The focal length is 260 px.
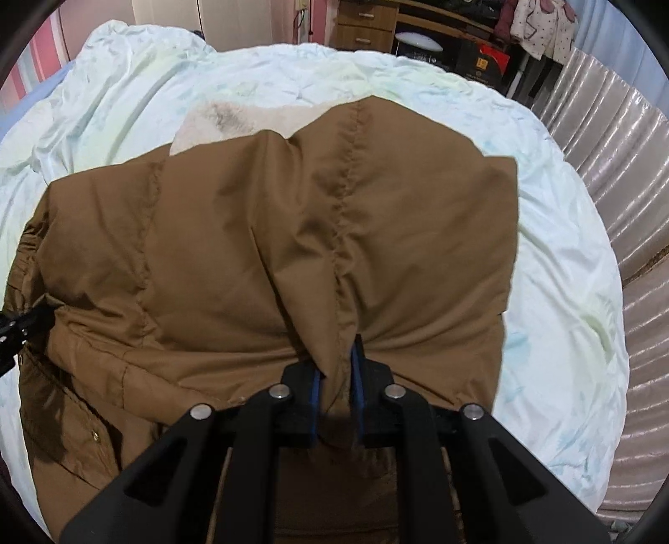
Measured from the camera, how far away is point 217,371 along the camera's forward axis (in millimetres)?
122

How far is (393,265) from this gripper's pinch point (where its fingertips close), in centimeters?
5.1

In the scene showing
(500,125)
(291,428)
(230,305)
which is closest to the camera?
(291,428)

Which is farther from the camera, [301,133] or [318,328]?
[301,133]

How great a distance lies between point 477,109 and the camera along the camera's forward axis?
34.6 centimetres

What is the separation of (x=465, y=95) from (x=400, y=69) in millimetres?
144

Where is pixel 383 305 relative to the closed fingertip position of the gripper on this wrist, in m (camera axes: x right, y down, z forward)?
(0.023, -0.021, -0.001)

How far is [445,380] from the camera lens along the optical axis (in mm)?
115

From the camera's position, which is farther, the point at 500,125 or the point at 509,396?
the point at 500,125

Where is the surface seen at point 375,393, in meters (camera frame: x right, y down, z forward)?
(0.013, 0.040, 0.080)

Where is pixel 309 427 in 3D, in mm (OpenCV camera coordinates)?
(-8, 45, 66)

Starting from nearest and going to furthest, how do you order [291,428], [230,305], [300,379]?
1. [291,428]
2. [300,379]
3. [230,305]

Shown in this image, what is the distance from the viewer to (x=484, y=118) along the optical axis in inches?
13.14

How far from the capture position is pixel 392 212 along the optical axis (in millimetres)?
136

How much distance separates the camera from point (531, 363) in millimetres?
163

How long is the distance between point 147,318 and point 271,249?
95 mm

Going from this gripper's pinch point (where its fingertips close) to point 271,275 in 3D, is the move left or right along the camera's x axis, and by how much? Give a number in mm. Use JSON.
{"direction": "left", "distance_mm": 32}

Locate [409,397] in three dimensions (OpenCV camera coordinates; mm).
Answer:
(23, 39, 73)

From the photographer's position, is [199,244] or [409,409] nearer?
[409,409]

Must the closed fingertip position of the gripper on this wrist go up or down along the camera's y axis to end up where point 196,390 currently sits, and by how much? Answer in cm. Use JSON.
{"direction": "down", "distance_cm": 2.9}

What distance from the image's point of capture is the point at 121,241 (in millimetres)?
128

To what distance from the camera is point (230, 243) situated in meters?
0.128

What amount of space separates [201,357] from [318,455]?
0.081 metres

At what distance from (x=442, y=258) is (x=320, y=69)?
0.464m

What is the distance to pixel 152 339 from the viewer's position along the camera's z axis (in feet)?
0.421

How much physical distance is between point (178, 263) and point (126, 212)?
0.221ft

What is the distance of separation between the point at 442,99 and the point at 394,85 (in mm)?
87
